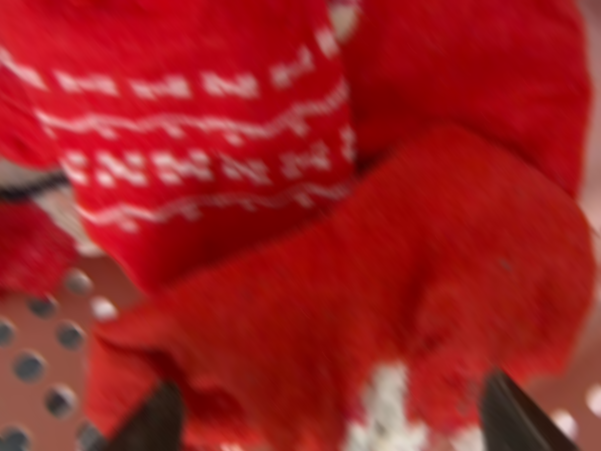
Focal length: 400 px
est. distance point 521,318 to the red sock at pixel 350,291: 1.7 inches
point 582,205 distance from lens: 5.0 inches
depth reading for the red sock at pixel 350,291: 3.9 inches
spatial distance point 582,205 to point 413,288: 2.9 inches
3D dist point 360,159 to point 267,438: 2.7 inches
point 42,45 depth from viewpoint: 3.6 inches
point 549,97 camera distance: 3.7 inches
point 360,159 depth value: 4.4 inches
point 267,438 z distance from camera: 3.9 inches
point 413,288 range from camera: 3.9 inches
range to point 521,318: 3.9 inches
